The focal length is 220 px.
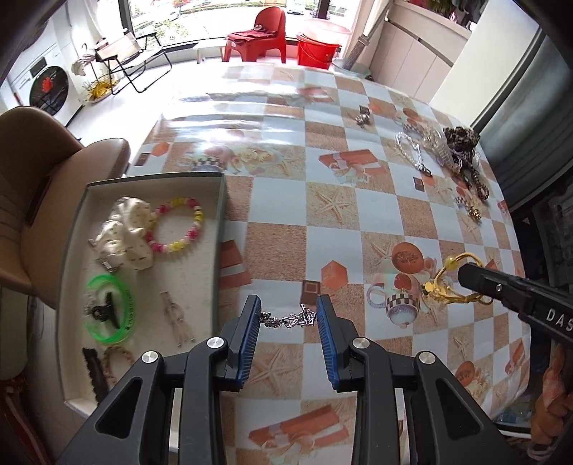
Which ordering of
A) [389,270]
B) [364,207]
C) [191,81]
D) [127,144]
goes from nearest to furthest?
[389,270], [364,207], [191,81], [127,144]

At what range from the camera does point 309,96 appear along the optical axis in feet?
1.13

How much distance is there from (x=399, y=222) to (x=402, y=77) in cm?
134.9

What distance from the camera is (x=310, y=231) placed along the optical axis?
0.25m

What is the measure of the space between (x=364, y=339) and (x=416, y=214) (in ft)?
0.87

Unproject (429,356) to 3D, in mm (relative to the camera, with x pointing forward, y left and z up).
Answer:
(64, -53, -43)

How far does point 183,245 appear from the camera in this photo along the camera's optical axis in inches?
8.55

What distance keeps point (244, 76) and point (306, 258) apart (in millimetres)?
393

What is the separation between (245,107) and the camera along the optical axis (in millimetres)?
318

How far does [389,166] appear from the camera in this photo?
30.5cm

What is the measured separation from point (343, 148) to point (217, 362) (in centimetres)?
32.2

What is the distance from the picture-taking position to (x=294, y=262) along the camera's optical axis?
0.772ft

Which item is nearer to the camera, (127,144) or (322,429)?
(322,429)

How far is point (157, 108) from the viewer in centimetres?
108.0

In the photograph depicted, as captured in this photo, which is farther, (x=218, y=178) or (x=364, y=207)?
(x=364, y=207)

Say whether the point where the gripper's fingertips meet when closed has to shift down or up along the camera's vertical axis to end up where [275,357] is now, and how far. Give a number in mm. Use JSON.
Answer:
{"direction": "down", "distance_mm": 77}

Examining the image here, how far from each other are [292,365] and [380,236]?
18.1cm

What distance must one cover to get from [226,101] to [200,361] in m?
0.40

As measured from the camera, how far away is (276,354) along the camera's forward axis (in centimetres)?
19.9

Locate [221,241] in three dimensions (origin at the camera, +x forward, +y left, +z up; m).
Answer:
(0.231, 0.072, 0.003)

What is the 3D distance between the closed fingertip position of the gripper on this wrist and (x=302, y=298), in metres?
0.10

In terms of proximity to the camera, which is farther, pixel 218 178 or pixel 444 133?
pixel 444 133

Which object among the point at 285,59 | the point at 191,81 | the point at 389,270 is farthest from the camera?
the point at 285,59

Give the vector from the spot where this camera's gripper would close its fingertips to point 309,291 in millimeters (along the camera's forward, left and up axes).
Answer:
(95, -22, -14)

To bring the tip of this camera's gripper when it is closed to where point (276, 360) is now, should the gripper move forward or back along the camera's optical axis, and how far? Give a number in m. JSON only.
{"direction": "forward", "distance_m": 0.066}

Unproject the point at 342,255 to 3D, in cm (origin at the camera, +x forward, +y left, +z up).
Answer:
(24.4, -6.0, -1.2)

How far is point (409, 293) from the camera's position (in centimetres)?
23.6
